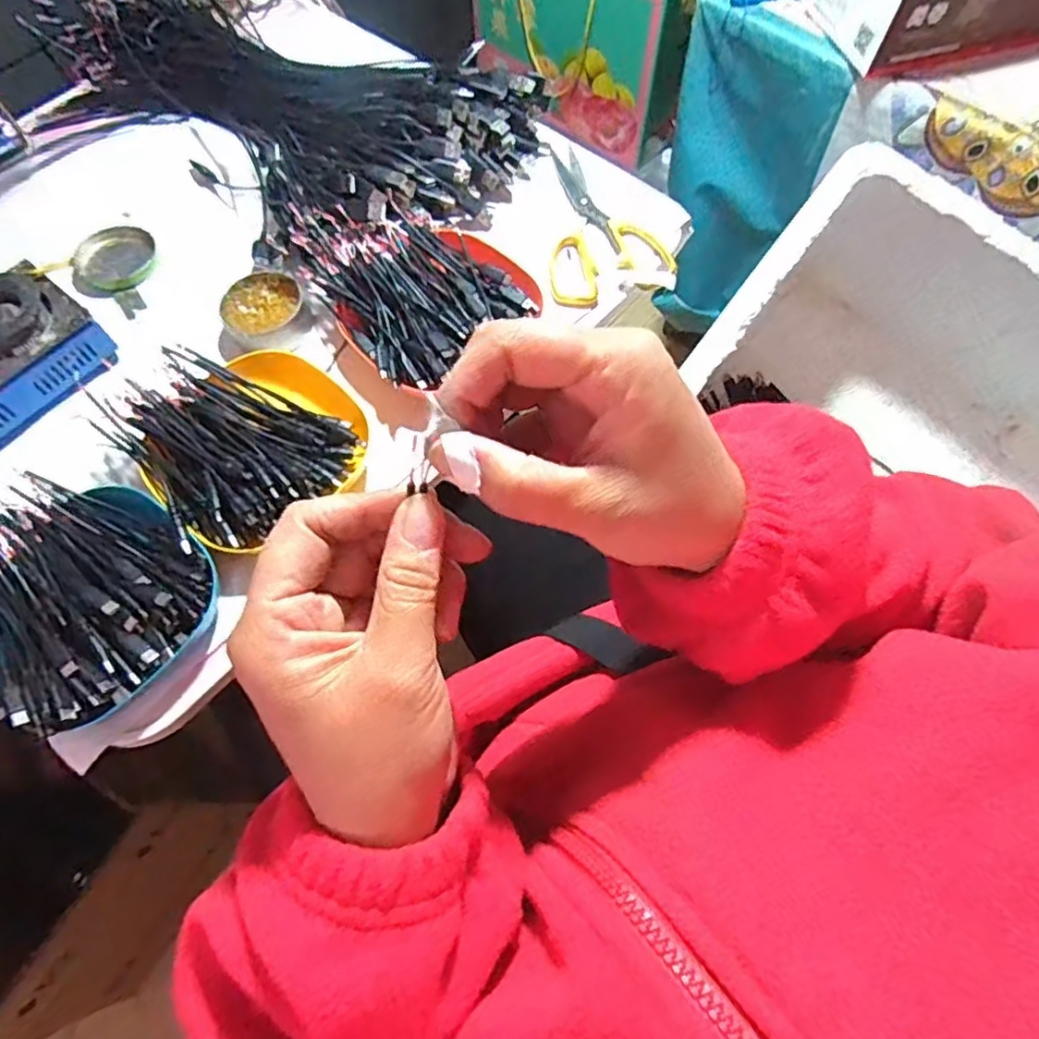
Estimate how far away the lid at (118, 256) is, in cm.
55.6
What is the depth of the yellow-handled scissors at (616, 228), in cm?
55.0
